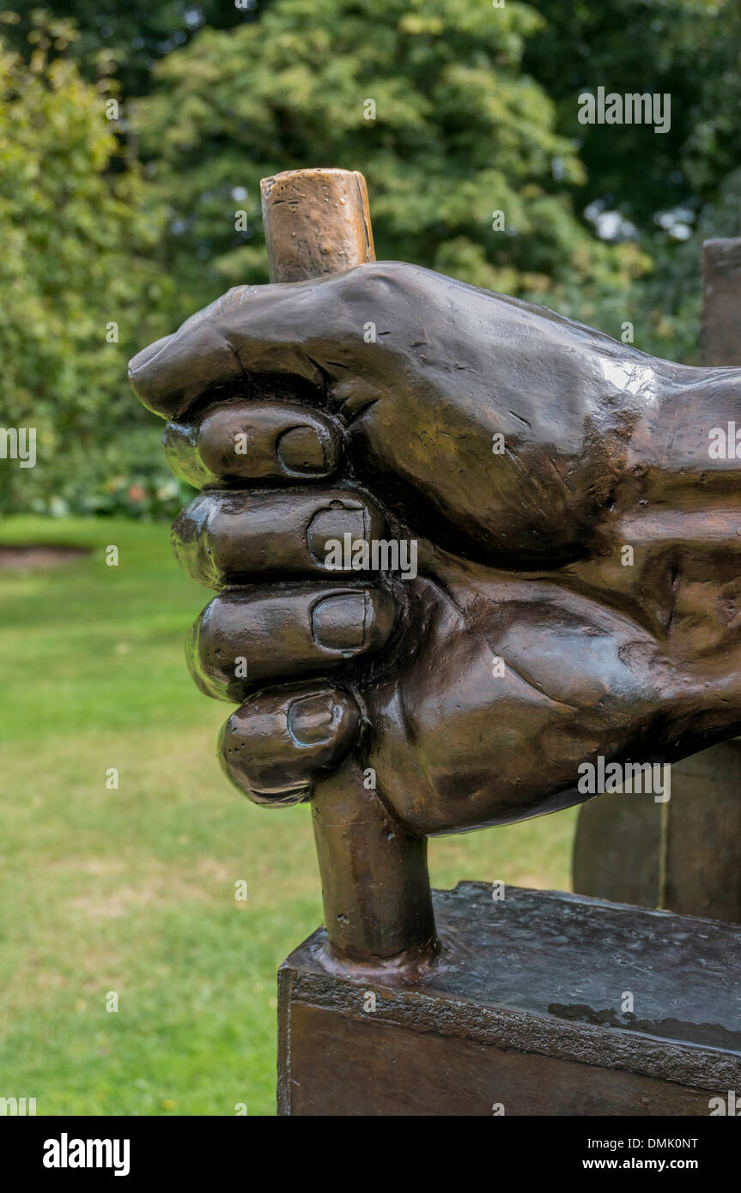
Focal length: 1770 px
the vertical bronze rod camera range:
597 millimeters
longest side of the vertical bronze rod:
270 millimeters
